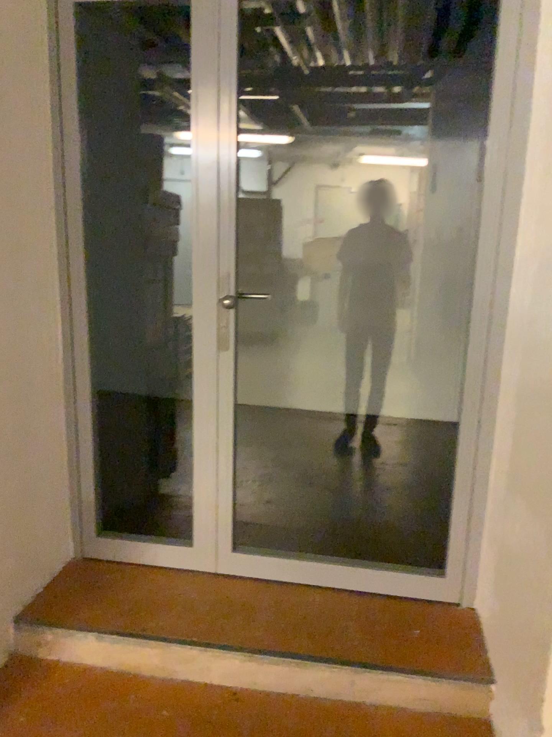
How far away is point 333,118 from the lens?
3.98 metres

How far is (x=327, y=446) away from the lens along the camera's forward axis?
4258mm

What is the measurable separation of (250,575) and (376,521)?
750mm

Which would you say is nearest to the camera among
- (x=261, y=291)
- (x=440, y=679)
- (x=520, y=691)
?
(x=520, y=691)

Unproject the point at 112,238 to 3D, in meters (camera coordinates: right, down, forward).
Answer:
(-1.18, -0.88, 4.43)

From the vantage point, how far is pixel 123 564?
7.72 ft

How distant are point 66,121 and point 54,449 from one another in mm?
1119

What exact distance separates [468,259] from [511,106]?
2258mm

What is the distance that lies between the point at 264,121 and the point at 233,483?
7.87ft

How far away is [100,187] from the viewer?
4.38m

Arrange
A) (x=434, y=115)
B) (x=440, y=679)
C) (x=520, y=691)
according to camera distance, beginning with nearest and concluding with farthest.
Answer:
(x=520, y=691) → (x=440, y=679) → (x=434, y=115)

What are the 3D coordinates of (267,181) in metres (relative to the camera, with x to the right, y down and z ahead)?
(-0.05, -1.21, 4.14)

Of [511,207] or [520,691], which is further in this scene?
[511,207]

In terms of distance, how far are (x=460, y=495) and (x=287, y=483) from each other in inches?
51.9

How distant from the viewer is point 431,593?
7.04ft

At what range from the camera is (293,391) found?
14.5 feet

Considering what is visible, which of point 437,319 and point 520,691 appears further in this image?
point 437,319

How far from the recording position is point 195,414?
2.22 meters

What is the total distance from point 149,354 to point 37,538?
2.43 metres

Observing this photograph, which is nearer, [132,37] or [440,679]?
[440,679]

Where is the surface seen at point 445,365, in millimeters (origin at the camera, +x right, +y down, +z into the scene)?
(1164, 36, 4172)

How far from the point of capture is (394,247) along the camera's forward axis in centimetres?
409

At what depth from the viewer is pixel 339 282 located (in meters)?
4.20
